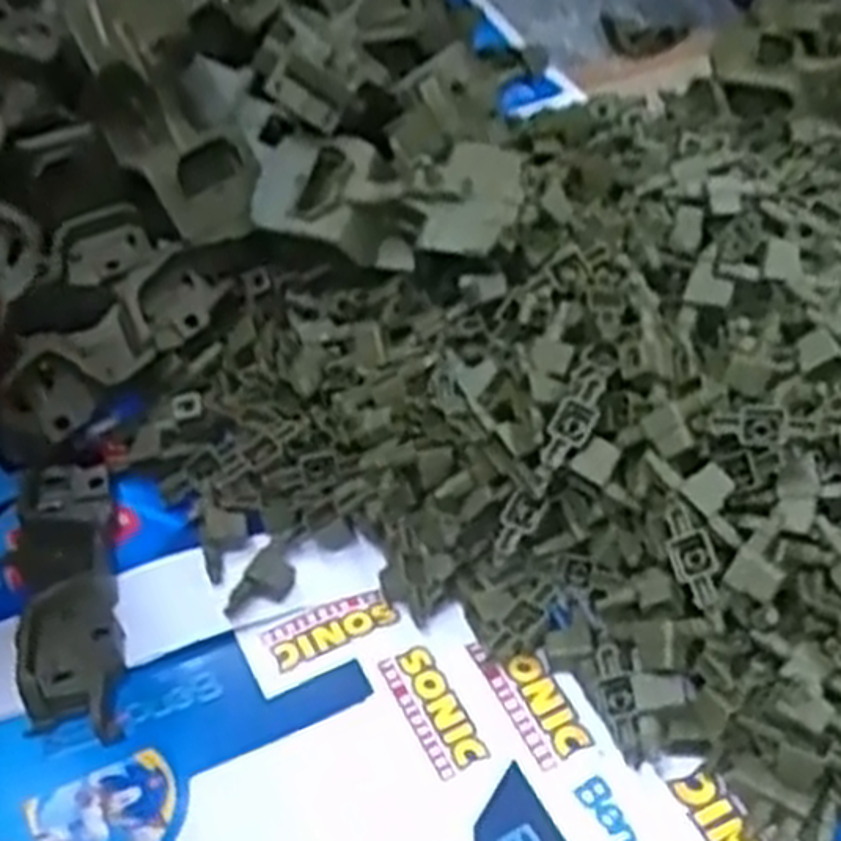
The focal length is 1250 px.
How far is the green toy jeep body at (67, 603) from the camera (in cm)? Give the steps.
Edges: (95, 465), (104, 742)
True size: about 16.1 cm
Size in pixels = sqrt((104 - 95)^2 + (742 - 465)^2) = 277 px
Distance = focal length * true size / size in pixels = 1250 * 16.1 / 277 = 72.7 cm
